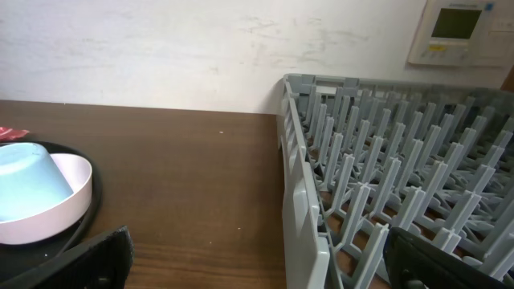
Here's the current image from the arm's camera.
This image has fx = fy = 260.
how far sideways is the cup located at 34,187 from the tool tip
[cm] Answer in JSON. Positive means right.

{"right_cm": -22.6}

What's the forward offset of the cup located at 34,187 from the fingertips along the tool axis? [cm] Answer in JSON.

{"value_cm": 14.9}

